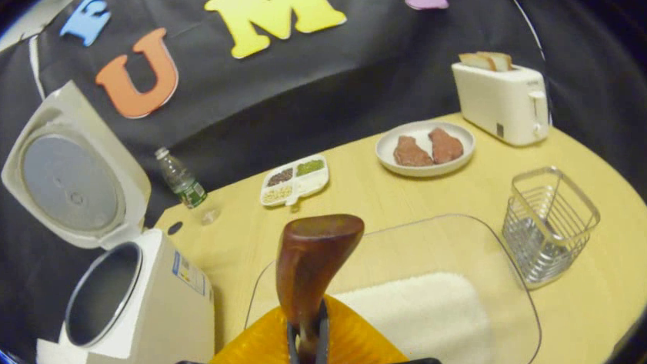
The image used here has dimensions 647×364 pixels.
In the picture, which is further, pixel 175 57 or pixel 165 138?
pixel 165 138

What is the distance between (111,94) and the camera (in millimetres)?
541

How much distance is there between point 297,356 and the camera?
0.08m

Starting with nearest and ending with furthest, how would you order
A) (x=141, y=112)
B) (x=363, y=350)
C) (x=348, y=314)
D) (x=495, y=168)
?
(x=363, y=350)
(x=348, y=314)
(x=495, y=168)
(x=141, y=112)

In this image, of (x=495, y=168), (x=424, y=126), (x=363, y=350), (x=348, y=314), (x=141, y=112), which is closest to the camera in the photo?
(x=363, y=350)

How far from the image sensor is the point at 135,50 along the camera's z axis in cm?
50.5

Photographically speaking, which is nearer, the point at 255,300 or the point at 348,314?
the point at 348,314

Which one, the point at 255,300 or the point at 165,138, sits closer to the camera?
the point at 255,300

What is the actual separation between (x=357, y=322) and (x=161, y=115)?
2.673 feet

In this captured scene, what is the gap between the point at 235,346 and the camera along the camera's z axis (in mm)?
80

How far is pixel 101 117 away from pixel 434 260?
3.273 ft

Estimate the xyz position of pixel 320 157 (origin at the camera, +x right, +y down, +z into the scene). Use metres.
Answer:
(-0.007, -0.068, 0.597)

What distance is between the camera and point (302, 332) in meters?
0.10

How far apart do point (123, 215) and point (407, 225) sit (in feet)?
1.31

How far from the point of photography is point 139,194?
240 mm

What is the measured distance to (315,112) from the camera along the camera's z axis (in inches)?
27.39

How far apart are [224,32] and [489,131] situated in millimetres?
744

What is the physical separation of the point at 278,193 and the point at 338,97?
1.219ft

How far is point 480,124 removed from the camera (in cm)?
46.3

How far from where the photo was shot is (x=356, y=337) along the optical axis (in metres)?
0.09

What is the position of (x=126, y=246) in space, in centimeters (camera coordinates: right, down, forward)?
(-26.3, 9.2, 24.4)

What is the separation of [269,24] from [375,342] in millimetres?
785

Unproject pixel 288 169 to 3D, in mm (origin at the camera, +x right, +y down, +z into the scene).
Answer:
(-84, -35, 604)
